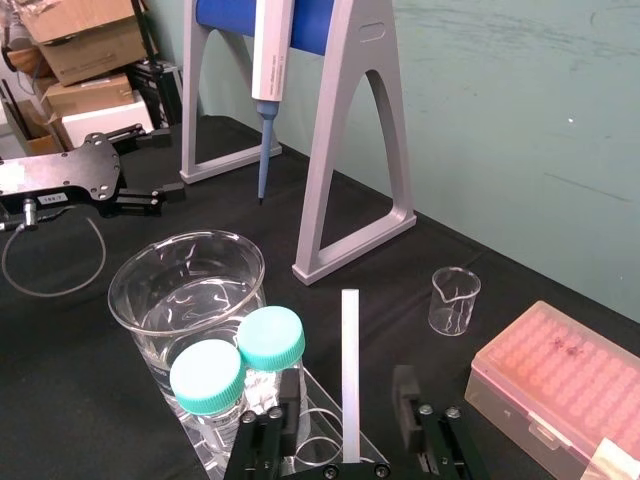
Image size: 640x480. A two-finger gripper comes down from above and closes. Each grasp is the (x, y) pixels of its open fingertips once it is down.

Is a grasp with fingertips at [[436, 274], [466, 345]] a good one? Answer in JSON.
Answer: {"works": true}

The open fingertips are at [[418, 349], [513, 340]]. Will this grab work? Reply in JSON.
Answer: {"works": false, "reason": "misses"}

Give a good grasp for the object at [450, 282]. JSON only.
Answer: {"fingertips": [[416, 297], [485, 316]]}

